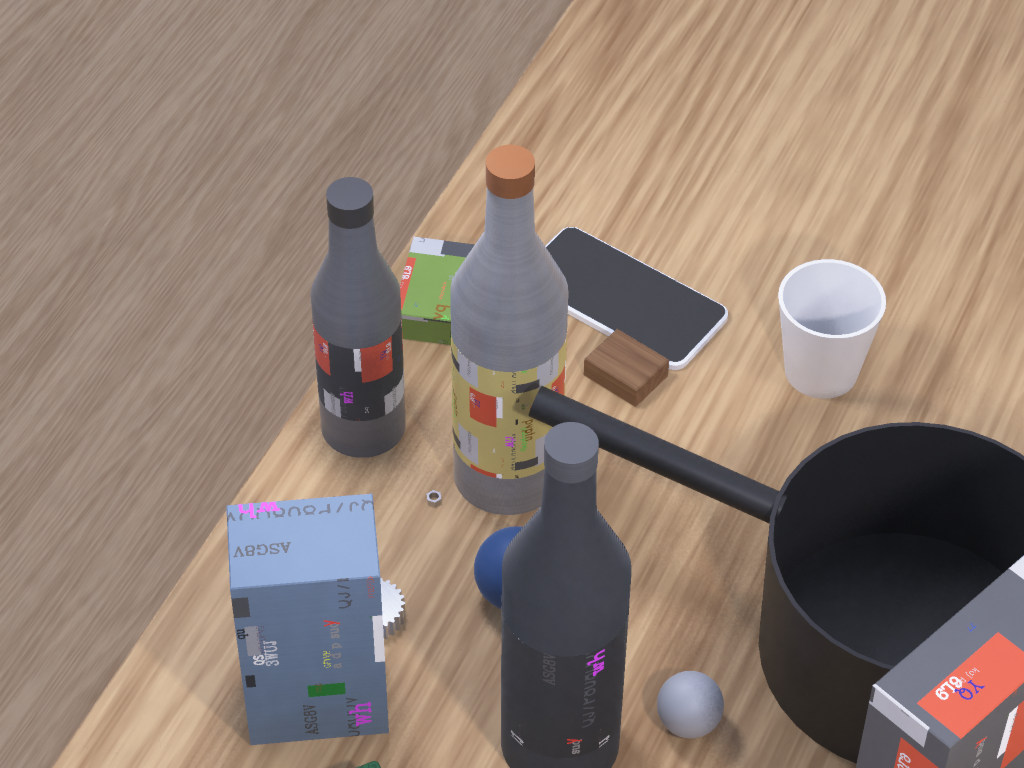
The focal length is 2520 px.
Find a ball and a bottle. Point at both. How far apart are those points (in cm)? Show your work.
Ball: pixel (690, 704), depth ≈ 159.0 cm
Bottle: pixel (564, 619), depth ≈ 145.1 cm
Offset in the image plane ≈ 10.6 cm
Depth offset = 159.0 − 145.1 = 13.9 cm
Total distance = √(offset in the image plane² + depth offset²) = √(10.6² + 13.9²) = 17.5 cm
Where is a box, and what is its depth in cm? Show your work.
Pixel: (308, 618)
Edges: (235, 625), (381, 613)
Size in pixels = √((381 − 235)² + (625 − 613)²) = 146 px
True size ≈ 8.8 cm
Distance = focal length × true size / size in pixels = 2520 × 8.8 / 146 = 151.9 cm
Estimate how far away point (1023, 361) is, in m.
1.83
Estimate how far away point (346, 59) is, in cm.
340.6
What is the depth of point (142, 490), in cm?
292.0
